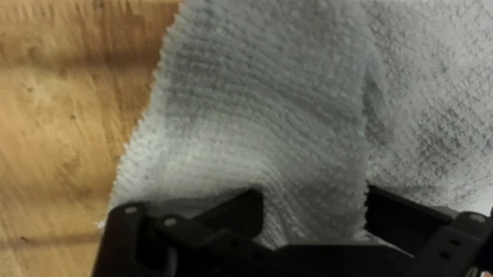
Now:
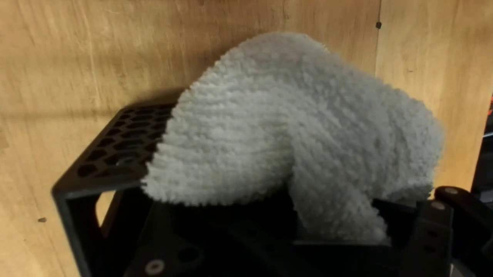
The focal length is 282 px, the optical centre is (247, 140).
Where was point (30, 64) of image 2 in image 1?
out of view
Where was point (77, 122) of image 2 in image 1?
out of view
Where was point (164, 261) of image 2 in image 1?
on the gripper
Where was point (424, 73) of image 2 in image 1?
out of view
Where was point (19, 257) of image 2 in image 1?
out of view
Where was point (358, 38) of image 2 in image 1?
out of view
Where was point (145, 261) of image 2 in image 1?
on the gripper
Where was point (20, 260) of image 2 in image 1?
out of view
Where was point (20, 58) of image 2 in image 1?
out of view
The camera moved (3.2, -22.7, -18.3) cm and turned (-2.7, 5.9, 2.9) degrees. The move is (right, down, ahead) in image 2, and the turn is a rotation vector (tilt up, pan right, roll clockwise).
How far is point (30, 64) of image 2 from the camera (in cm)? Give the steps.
Match in image 1: out of view, so can't triangulate
Depth by eye: about 19.9 cm
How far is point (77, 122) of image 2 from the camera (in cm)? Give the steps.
Match in image 1: out of view, so can't triangulate
Depth by eye: about 21.8 cm
